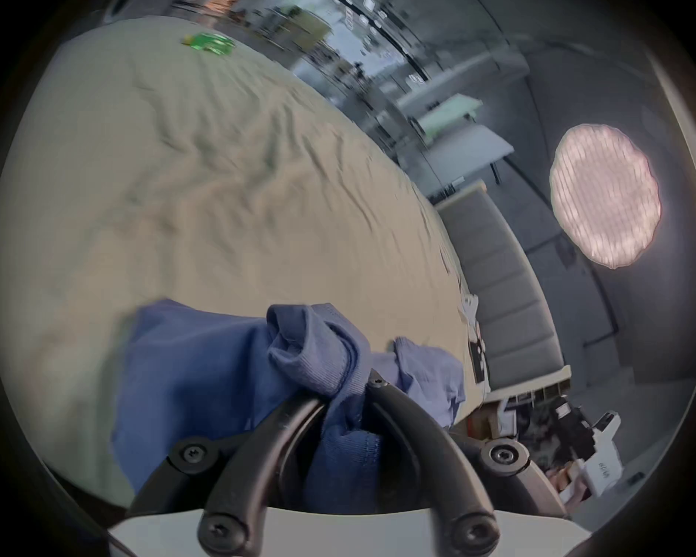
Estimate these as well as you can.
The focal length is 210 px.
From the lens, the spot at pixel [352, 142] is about 57.9 centimeters away.
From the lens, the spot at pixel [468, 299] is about 77.9 centimeters away.
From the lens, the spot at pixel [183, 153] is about 15.2 centimeters away.
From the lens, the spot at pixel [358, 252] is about 32.6 centimeters away.
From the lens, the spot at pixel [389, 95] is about 486.7 centimeters away.
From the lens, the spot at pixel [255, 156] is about 23.4 centimeters away.
